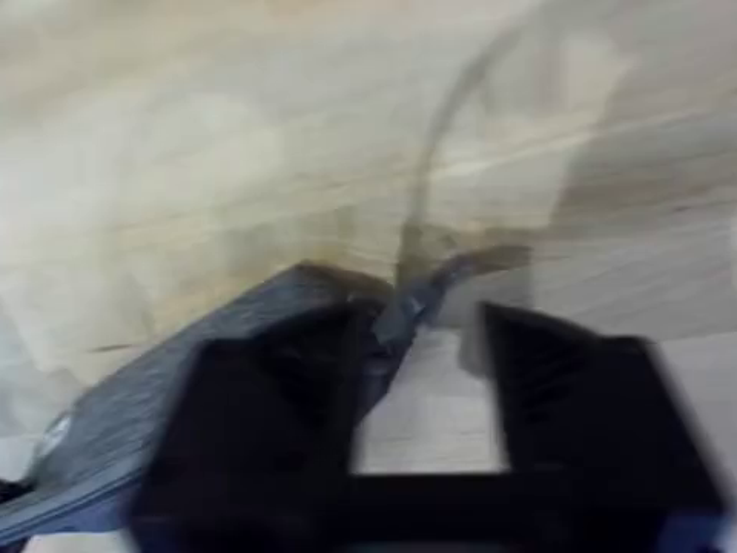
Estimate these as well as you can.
nearest to cam (the bag located at (105, 415)|the spot at pixel (727, 76)) ... The spot at pixel (727, 76).
the spot at pixel (691, 25) z-depth ... 20.1 centimetres.
the spot at pixel (599, 158) z-depth ... 22.7 centimetres.
the spot at pixel (344, 274) depth value ... 28.1 centimetres.
depth at the spot at pixel (673, 377) ... 24.0 centimetres.
the spot at pixel (697, 25) z distance from camera ... 20.1 centimetres.
